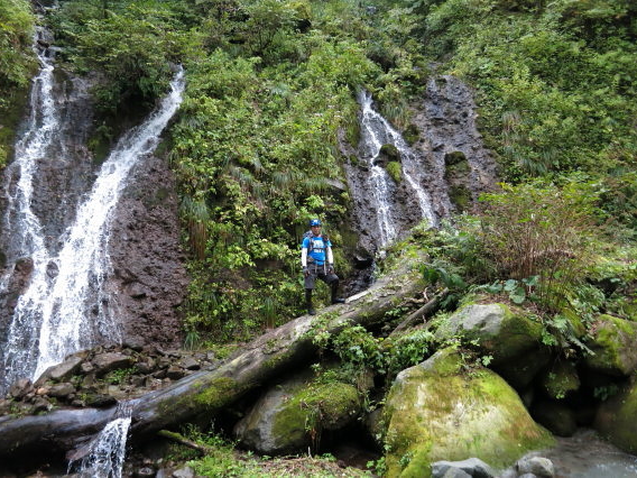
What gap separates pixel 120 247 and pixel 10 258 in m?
2.05

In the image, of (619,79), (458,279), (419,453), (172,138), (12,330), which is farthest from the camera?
(619,79)

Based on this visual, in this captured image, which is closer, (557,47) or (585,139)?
(585,139)

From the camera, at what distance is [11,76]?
455 inches

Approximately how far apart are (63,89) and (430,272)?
12.5 metres

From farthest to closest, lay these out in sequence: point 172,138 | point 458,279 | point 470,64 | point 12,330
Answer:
1. point 470,64
2. point 172,138
3. point 12,330
4. point 458,279

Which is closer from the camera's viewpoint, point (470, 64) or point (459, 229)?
point (459, 229)

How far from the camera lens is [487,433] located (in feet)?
16.0

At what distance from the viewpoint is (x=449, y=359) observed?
5610 millimetres

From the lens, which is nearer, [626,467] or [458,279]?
[626,467]

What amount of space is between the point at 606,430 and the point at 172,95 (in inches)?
564

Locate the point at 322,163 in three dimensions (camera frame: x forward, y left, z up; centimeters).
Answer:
(1194, -12, 216)

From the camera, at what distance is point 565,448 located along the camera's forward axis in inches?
210

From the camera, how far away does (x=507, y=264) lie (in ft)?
21.8

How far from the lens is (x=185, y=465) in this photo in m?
5.58

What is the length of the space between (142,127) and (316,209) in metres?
6.12

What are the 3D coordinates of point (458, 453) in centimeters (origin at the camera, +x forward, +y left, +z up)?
(466, -157, -241)

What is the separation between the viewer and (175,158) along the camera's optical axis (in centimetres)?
1153

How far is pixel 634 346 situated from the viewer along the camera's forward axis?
19.3 feet

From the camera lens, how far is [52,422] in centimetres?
605

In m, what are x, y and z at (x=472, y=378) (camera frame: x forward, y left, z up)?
(5.45, -2.03, -1.84)

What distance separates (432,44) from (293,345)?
2028 centimetres

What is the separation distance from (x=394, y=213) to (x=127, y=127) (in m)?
8.46
